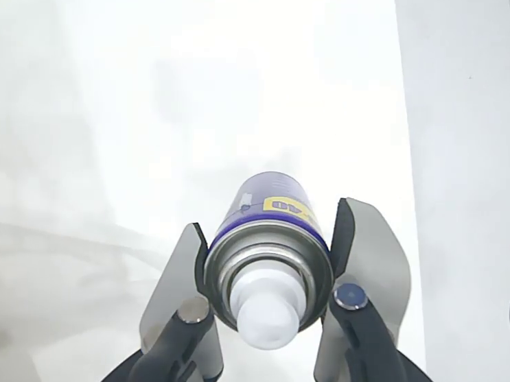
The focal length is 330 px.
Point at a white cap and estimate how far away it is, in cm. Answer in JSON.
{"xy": [256, 313], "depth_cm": 7.6}
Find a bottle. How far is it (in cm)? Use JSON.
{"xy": [268, 278], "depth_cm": 8.4}
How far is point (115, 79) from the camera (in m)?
0.223
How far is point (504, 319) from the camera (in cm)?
86.1
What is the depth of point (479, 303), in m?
0.852
